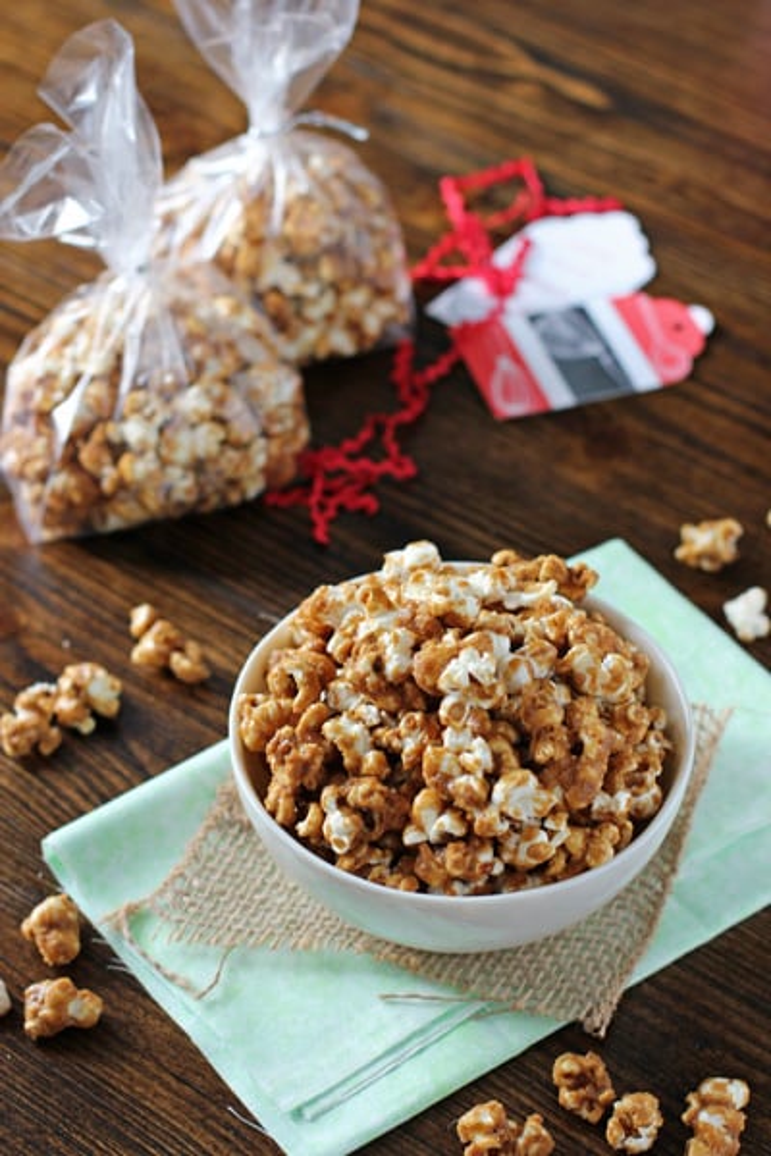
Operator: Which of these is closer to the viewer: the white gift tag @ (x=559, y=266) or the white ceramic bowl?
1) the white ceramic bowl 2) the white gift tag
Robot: 1) the white ceramic bowl
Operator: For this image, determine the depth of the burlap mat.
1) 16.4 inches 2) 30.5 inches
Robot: 2) 30.5 inches
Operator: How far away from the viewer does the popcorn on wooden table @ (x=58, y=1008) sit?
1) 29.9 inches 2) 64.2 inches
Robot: 1) 29.9 inches
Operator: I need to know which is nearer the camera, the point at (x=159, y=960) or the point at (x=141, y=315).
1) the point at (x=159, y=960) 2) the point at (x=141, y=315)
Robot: 1) the point at (x=159, y=960)
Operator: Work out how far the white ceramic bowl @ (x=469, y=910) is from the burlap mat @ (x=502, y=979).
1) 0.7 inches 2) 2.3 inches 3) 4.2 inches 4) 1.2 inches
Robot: 2) 2.3 inches
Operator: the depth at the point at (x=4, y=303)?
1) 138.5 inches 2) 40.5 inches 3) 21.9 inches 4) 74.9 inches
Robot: 2) 40.5 inches
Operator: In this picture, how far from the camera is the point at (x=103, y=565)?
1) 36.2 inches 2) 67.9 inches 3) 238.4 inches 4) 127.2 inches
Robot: 1) 36.2 inches
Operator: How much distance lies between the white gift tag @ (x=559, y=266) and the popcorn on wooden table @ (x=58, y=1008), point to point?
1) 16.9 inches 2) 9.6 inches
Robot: 1) 16.9 inches
